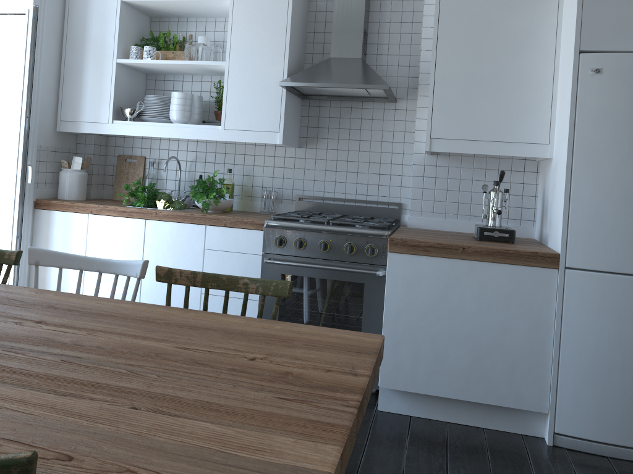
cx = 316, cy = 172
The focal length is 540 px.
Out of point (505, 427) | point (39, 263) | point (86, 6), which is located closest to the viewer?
point (39, 263)

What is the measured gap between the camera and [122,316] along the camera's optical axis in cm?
155

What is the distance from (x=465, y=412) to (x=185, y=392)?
199cm

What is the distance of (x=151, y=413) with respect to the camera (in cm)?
97

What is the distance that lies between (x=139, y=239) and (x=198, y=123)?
0.86m

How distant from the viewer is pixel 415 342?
263 centimetres

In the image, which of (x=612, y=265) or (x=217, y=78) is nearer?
(x=612, y=265)

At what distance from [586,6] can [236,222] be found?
6.98 ft

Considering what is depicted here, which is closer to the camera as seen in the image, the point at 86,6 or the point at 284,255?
the point at 284,255

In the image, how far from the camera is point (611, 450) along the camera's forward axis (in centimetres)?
241

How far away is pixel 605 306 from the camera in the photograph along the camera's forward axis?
95.5 inches

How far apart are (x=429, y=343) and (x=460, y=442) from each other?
1.45 feet

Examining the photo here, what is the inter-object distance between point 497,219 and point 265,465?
2372mm

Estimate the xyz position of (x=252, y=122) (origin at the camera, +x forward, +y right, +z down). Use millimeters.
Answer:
(3328, -391, -304)

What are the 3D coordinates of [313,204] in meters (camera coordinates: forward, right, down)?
(3.60, -0.02, 0.21)

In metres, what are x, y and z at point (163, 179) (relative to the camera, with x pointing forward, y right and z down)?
(3.87, -1.09, 0.05)

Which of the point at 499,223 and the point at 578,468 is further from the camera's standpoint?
the point at 499,223

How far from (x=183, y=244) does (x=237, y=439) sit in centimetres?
247

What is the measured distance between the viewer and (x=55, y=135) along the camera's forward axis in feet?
12.0

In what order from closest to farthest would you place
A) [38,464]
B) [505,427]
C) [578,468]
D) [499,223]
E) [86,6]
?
[38,464] → [578,468] → [505,427] → [499,223] → [86,6]

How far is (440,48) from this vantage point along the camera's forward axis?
2945 millimetres

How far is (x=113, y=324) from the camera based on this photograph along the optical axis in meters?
1.48

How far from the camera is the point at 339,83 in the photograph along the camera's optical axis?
306 cm
